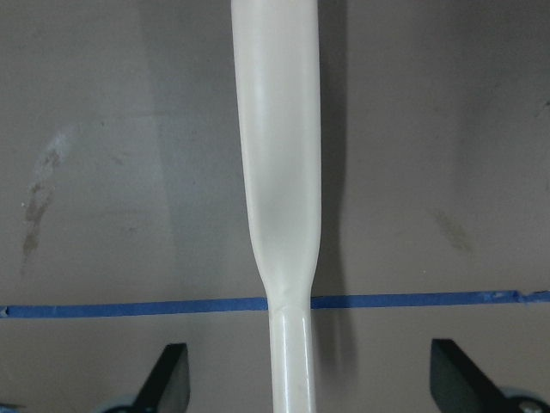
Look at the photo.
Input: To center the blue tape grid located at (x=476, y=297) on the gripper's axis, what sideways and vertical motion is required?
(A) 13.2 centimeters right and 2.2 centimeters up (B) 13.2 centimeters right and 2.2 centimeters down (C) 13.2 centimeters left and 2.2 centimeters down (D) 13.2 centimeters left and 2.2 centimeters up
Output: B
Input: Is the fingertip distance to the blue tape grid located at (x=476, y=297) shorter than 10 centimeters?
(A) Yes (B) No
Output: B
